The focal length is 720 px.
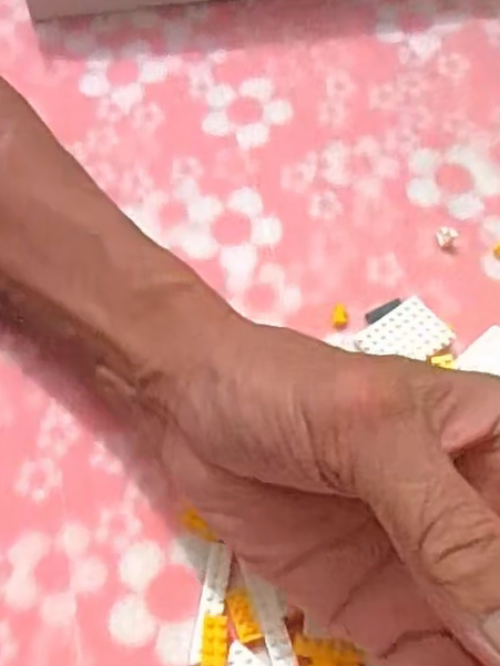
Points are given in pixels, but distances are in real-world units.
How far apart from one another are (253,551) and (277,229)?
0.499 ft

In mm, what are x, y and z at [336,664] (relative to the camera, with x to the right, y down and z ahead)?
(26, 106, 240)

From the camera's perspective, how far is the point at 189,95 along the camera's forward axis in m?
0.350

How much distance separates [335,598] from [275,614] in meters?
0.035

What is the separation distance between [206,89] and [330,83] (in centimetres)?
6.2

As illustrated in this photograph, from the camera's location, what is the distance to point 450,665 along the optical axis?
0.203 meters

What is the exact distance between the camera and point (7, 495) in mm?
261

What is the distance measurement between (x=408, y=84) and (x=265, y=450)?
250mm

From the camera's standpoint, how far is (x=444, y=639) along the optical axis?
204 mm

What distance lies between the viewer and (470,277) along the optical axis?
0.318 metres

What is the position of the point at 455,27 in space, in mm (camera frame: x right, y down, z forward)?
(106, -162, 389)

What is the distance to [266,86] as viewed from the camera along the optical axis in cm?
35.9

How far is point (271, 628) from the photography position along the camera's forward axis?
0.792 feet

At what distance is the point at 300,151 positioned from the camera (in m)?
0.344

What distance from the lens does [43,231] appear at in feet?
0.816

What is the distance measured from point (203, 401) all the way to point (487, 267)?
0.555 ft

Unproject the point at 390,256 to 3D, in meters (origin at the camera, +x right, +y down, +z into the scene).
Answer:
(0.059, -0.034, 0.321)

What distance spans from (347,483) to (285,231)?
17.2 centimetres
